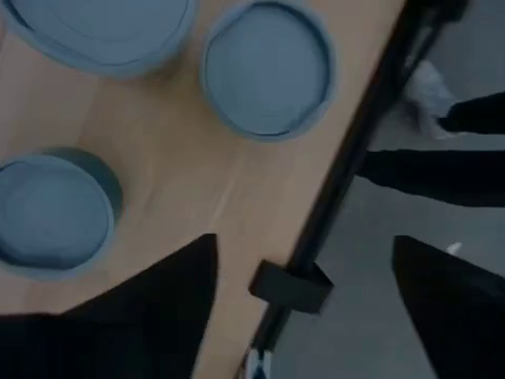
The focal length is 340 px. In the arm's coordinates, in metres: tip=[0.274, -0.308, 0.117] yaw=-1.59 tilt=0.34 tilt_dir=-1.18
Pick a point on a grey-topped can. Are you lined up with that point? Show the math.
Grey-topped can: at (44, 199)
Going straight down, the gripper lands at: (237, 183)
Error right in the picture: about -0.103 m
Error up in the picture: about 0.003 m
Picture right, in the arm's axes = (cos(yaw), sin(yaw)) = (cos(-1.59), sin(-1.59)) = (-0.019, -1.000)
Picture up, in the arm's axes = (-sin(yaw), cos(yaw)) = (1.000, -0.019)
Move = error right * picture right + error up * picture up = -0.103 * (-0.019, -1.000) + 0.003 * (1.000, -0.019) = (0.005, 0.103) m
Goal = tip + move = (0.274, -0.308) + (0.005, 0.103) = (0.279, -0.205) m
Distance to move = sqrt(0.005^2 + 0.103^2) = 0.103 m
Lined up (within 0.02 m)? 0.103 >= 0.02, so no
